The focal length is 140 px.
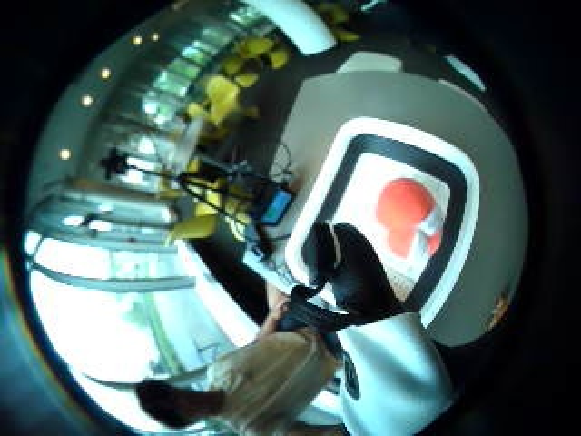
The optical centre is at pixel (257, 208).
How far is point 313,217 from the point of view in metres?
0.289
